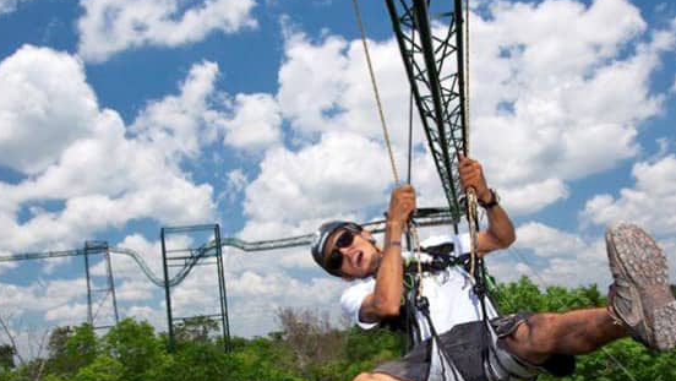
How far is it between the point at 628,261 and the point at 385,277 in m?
1.01

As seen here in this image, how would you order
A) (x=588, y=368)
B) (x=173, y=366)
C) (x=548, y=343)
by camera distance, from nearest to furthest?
(x=548, y=343), (x=588, y=368), (x=173, y=366)

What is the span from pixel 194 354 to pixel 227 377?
2.42 meters

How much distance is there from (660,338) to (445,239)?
4.27ft

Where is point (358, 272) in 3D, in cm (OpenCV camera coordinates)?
(10, 41, 384)

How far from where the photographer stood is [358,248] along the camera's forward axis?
151 inches

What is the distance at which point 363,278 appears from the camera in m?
3.87

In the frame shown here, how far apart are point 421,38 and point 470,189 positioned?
2.76 metres

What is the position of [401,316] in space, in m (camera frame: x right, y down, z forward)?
(0.30, 0.60, 3.63)

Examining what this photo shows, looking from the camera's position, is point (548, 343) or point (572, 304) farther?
point (572, 304)

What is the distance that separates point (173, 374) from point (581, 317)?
2677 cm

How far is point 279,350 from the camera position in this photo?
45.2 m

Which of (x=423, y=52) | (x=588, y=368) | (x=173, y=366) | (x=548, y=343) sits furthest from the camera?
(x=173, y=366)

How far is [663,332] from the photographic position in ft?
9.73

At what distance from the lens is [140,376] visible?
3177 centimetres

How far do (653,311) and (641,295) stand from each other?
0.07 m

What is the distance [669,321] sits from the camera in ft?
9.83

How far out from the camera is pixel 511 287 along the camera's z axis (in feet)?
78.8

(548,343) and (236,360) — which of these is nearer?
(548,343)

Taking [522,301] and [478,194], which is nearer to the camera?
[478,194]

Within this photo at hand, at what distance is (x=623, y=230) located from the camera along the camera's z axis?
320 cm

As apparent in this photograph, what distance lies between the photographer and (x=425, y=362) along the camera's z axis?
3.27m

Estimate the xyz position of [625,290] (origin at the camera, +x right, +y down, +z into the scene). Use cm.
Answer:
(113, 40, 302)
